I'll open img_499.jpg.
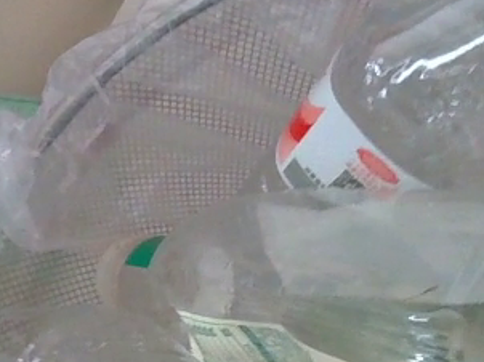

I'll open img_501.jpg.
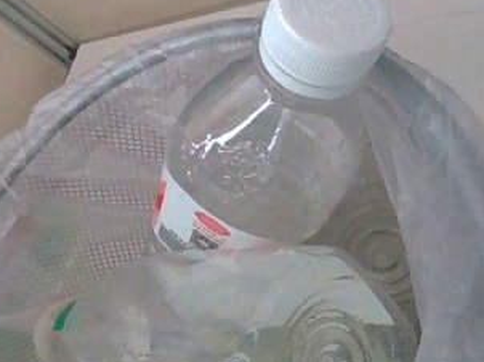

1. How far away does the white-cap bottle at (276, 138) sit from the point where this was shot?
7.3 inches
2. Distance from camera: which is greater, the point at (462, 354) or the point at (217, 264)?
the point at (217, 264)
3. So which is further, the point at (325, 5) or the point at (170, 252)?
the point at (170, 252)
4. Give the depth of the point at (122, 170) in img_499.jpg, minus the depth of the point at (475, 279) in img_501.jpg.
5.4 inches
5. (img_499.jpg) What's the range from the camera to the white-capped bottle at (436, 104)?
6.3 inches
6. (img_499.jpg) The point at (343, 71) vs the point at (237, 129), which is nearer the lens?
the point at (343, 71)
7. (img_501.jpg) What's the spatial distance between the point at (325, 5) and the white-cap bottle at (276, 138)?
1.6 inches
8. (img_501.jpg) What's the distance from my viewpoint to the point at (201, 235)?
8.7 inches
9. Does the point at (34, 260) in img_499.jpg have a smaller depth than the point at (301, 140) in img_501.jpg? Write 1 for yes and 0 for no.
0
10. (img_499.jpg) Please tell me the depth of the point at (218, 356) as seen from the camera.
7.7 inches
